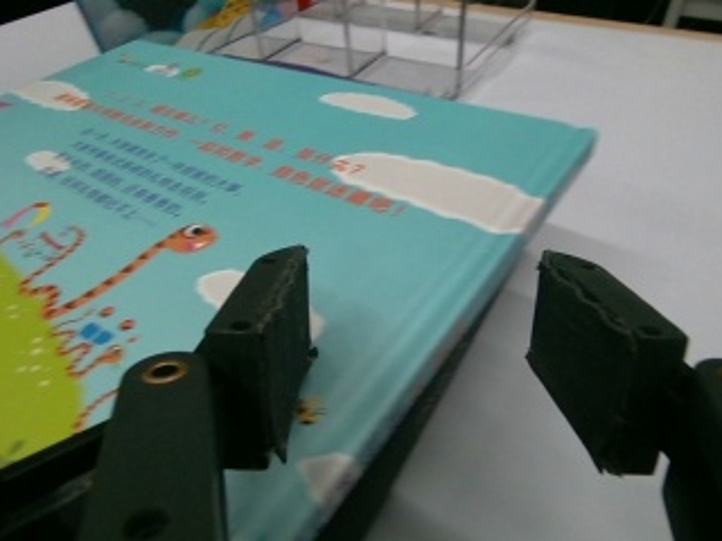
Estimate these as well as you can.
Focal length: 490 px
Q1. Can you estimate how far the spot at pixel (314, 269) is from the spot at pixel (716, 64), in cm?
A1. About 34.6 cm, straight-line.

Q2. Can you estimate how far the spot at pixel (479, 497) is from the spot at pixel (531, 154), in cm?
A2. About 11.7 cm, straight-line.

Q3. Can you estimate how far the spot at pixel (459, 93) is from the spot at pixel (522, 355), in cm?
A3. About 19.3 cm, straight-line.

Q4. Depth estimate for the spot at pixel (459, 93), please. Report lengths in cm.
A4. Close to 30.4 cm.

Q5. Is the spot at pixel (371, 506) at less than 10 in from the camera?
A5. yep

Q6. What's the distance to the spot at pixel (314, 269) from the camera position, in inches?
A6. Somewhere near 5.4 in.

